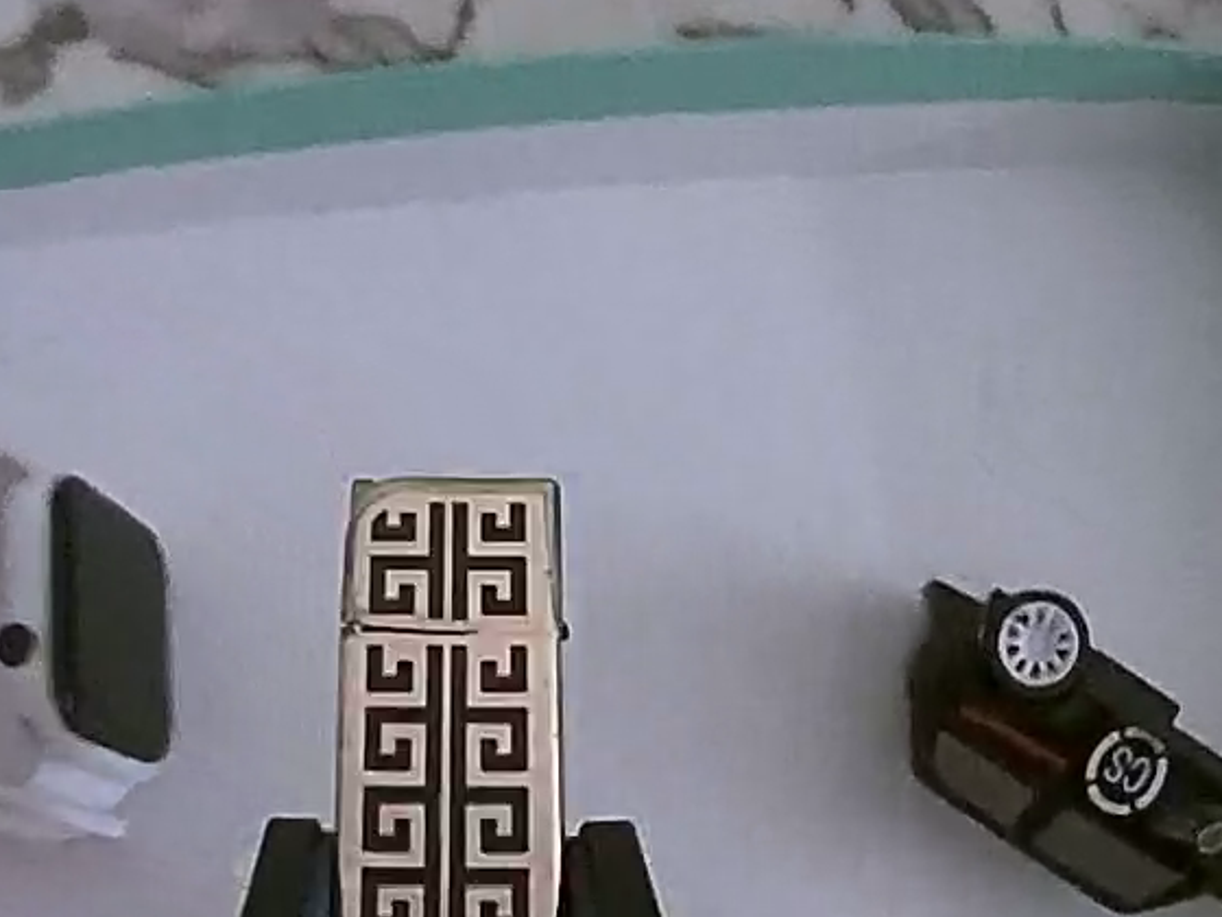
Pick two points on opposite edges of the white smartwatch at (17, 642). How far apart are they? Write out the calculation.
Physical span ~ 5.1 cm
Opposite edges: (17, 457), (17, 835)
Apparent span = 835 - 457 = 378 px
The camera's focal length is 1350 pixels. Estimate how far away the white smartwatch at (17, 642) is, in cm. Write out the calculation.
Depth = focal length * physical span / apparent span = 1350 * 5.1 / 378 = 18.2 cm
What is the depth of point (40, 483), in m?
0.176
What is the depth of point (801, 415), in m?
0.199
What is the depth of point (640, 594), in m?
0.192
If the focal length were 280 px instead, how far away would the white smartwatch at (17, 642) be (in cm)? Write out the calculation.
Depth = focal length * physical span / apparent span = 280 * 5.1 / 378 = 3.8 cm
